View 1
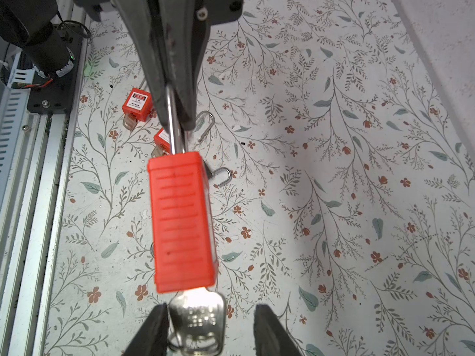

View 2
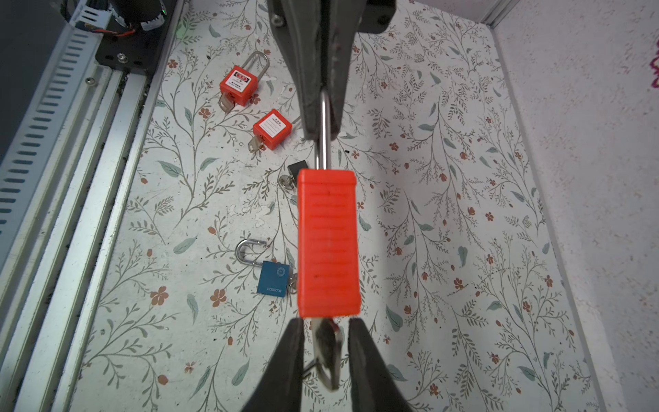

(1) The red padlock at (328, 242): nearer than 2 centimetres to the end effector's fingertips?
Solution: no
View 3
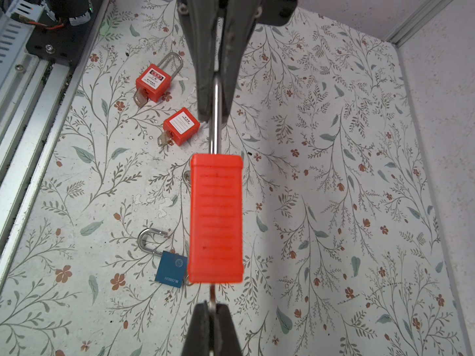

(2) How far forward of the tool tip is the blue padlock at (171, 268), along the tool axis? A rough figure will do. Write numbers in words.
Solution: fifteen centimetres
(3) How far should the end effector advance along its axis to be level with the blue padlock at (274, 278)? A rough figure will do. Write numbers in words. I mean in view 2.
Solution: fifteen centimetres
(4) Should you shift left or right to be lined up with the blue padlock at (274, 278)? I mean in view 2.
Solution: left
